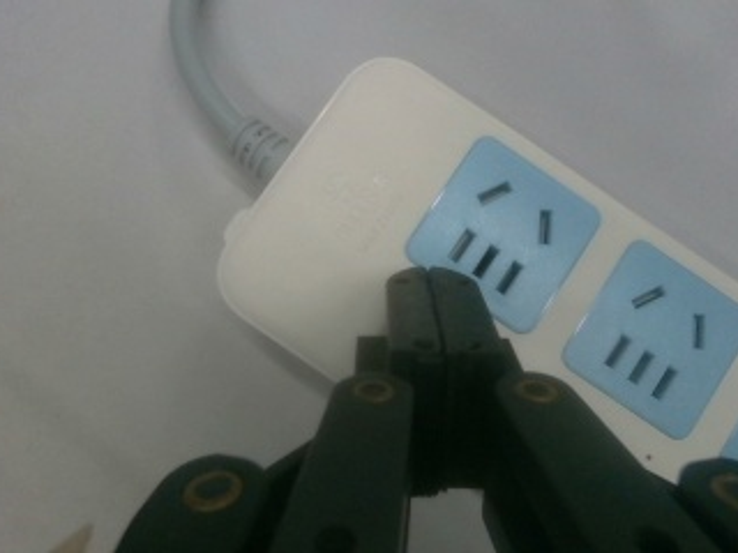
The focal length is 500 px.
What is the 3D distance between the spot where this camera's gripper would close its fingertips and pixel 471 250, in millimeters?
17

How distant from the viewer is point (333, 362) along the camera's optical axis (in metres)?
0.110

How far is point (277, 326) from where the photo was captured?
11.1 cm

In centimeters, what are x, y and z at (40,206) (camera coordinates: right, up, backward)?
(-9.1, 2.0, -14.1)

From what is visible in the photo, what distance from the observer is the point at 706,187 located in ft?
0.477

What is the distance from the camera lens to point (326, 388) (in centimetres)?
13.8

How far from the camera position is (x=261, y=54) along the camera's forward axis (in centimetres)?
14.6

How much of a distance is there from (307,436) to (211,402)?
2.8 cm

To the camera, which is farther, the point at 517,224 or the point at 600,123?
the point at 600,123

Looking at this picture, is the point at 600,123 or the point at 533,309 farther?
the point at 600,123

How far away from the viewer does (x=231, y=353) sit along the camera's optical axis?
0.138 metres

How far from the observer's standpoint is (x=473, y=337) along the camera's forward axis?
7.7cm

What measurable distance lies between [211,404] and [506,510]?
9.2cm

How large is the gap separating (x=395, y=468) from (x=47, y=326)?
122 mm

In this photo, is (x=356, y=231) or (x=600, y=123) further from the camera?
(x=600, y=123)

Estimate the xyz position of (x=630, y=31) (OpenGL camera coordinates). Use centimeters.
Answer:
(7.9, 7.4, -14.8)

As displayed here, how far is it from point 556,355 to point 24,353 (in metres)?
0.138

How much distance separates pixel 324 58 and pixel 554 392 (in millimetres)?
117

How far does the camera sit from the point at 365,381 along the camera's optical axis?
7.4 centimetres

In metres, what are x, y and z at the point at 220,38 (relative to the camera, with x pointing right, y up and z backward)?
(-0.043, 0.069, -0.146)

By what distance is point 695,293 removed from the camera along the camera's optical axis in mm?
112

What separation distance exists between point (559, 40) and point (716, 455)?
0.391 feet

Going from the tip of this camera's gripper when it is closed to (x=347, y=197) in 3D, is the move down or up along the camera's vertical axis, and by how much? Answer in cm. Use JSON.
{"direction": "up", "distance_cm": 2.4}

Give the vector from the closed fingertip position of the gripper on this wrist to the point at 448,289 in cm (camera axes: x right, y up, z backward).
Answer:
(0.2, 0.4, 2.5)

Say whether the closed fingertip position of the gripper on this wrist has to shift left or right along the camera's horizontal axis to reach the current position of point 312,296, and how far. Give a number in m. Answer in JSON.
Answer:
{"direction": "left", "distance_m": 0.024}
